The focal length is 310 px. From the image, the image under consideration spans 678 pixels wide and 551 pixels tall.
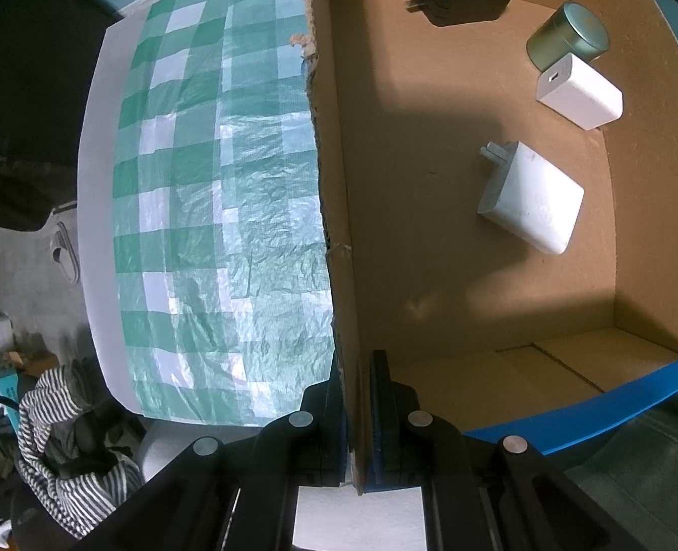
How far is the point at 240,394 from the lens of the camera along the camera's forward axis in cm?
20.7

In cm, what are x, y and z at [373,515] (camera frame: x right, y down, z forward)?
(6.1, 48.1, 47.9)

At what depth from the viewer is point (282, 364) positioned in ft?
0.67

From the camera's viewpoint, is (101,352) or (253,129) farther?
(101,352)

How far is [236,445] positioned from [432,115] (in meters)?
0.20

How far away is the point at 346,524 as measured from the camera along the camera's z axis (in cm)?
48.6

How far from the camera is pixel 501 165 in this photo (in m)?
0.16

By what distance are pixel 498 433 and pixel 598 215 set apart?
192mm

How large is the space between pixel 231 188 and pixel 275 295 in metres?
0.08

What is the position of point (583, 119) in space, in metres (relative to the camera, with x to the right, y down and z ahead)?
(0.177, -0.116, 0.151)

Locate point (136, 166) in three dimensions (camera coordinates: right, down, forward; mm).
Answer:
(-157, -83, 190)

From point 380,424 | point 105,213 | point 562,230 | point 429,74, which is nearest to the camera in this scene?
point 380,424

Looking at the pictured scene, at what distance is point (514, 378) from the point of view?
0.15 meters

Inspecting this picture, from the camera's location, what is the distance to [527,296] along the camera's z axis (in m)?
0.18

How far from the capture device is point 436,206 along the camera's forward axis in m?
0.18

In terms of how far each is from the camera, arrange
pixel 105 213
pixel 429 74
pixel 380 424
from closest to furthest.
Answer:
pixel 380 424 < pixel 429 74 < pixel 105 213

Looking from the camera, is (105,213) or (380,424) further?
(105,213)

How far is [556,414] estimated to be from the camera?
9.9cm

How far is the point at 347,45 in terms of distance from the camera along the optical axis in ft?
0.56

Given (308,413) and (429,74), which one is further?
(429,74)

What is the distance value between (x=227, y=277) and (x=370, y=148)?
123 mm

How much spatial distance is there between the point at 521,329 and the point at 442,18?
0.759ft

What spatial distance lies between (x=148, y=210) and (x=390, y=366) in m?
0.20
